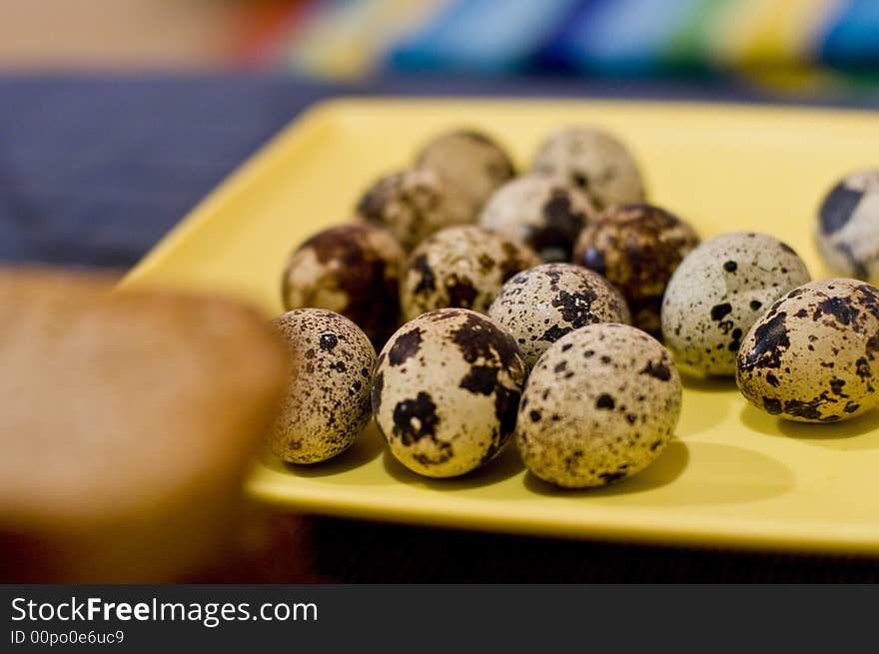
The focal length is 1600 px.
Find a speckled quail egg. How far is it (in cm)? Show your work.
Position in the image: (446, 392)
Edge pixels: (425, 474), (470, 311)
Apparent size = √((470 − 425)² + (474 − 311)²) = 169 px
Actual size ≈ 2.9 cm
Distance from the camera = focal length × actual size / apparent size = 1600 × 2.9 / 169 = 27.5 cm
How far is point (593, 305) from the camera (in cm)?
29.3
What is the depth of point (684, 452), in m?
0.278
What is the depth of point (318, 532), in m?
0.290
